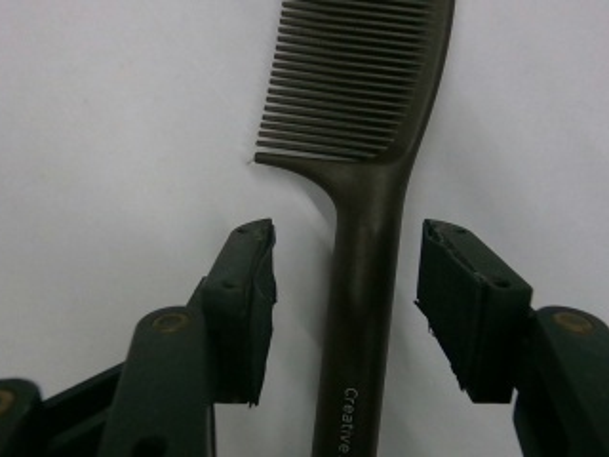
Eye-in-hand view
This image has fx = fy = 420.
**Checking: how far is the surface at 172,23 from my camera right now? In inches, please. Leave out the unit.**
5.0

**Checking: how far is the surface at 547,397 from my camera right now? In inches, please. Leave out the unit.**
2.4

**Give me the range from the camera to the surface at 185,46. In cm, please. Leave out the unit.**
12.7

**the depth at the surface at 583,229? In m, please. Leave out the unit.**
0.134

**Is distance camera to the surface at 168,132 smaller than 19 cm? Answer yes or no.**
yes

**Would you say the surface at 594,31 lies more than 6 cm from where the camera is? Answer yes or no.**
yes

